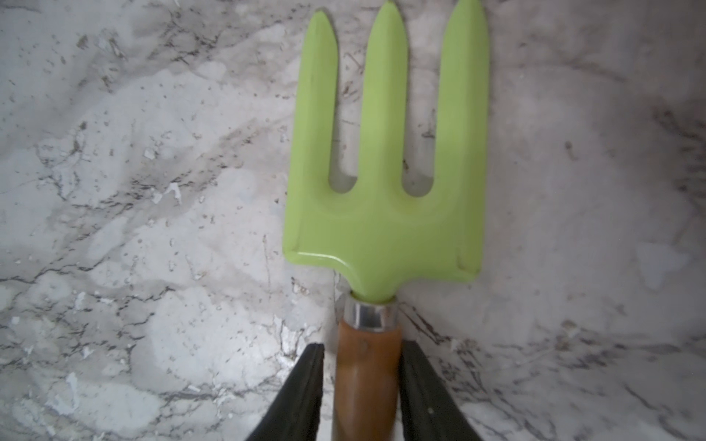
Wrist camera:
Prompt: Let me know the depth of point (x=468, y=308).
A. 5.1 cm B. 9.3 cm
Response: B

Prompt: Estimate how far from the lens point (x=379, y=223) is.
A. 15.6 cm B. 8.5 cm
Response: B

Prompt: In this picture, how far from the camera is point (x=578, y=154)?
A. 4.7 cm B. 2.6 cm C. 8.4 cm
Response: C

Prompt: Tell me how far it is between point (x=278, y=214) and point (x=468, y=308).
A. 16.5 cm B. 8.2 cm
Response: B

Prompt: How do point (x=230, y=160) and point (x=455, y=97) compare, which is closer to the camera?
A. point (x=455, y=97) B. point (x=230, y=160)
Response: A

Prompt: So how far is point (x=530, y=305) from point (x=578, y=154)?
A. 8.9 cm B. 5.2 cm
Response: B

Prompt: Quick check: how far is point (x=379, y=223) from point (x=455, y=97)?
A. 10.4 cm B. 7.1 cm C. 4.8 cm
Response: C

